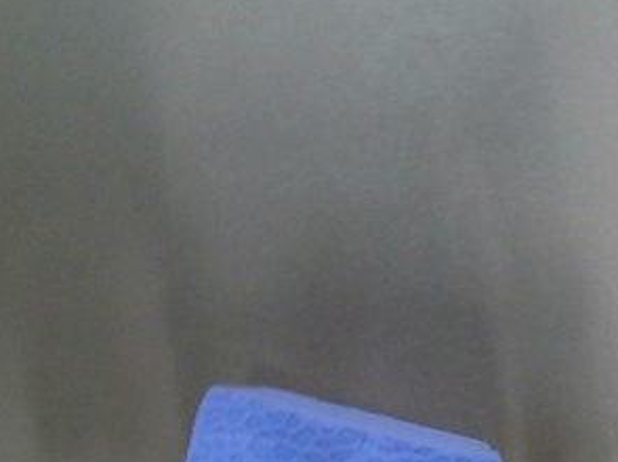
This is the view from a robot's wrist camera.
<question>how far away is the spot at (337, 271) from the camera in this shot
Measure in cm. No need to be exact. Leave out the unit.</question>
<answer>22</answer>
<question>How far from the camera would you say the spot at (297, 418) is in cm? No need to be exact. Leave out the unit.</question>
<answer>15</answer>
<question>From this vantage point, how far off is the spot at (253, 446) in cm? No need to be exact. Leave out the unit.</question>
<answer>15</answer>
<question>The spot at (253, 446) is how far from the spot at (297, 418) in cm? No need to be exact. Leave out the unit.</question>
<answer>1</answer>
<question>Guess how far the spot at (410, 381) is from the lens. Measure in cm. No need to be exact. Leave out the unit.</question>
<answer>21</answer>
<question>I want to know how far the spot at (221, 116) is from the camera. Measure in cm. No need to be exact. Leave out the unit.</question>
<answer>23</answer>
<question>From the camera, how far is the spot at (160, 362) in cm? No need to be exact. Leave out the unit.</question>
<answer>22</answer>
